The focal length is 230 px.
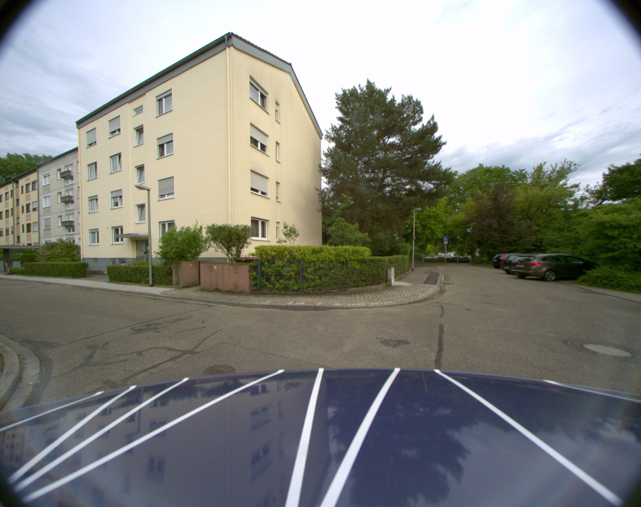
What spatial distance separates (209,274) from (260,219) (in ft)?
20.2

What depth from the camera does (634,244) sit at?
9.67 metres

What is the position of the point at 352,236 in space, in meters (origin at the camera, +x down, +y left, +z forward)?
(-1.14, -1.76, 13.03)

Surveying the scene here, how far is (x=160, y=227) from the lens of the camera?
49.4ft

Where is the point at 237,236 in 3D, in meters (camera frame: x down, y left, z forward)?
(-0.76, 3.35, 8.91)

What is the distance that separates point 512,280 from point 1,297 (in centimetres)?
2428

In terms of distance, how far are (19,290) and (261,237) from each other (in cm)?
1193

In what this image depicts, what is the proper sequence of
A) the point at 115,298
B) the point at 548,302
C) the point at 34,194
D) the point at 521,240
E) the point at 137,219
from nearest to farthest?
the point at 548,302, the point at 115,298, the point at 137,219, the point at 521,240, the point at 34,194

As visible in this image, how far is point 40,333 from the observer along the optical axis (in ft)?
16.2

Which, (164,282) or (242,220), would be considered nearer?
(164,282)

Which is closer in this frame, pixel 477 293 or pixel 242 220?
pixel 477 293

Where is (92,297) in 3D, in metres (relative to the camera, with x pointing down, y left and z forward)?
(1.68, 9.27, 9.09)

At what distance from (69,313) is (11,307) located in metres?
2.91

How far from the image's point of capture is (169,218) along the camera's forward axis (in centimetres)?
1440

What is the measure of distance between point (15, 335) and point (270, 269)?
19.0 ft

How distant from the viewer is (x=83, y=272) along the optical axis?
14.5m

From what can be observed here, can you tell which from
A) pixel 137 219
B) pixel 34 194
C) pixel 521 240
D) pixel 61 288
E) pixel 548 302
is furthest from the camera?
pixel 34 194

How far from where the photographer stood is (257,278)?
25.7ft

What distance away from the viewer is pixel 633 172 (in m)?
20.5

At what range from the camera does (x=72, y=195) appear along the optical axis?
25478 millimetres

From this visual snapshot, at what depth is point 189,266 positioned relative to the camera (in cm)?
984

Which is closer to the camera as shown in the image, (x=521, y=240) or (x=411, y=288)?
(x=411, y=288)

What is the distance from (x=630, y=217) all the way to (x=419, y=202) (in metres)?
10.3
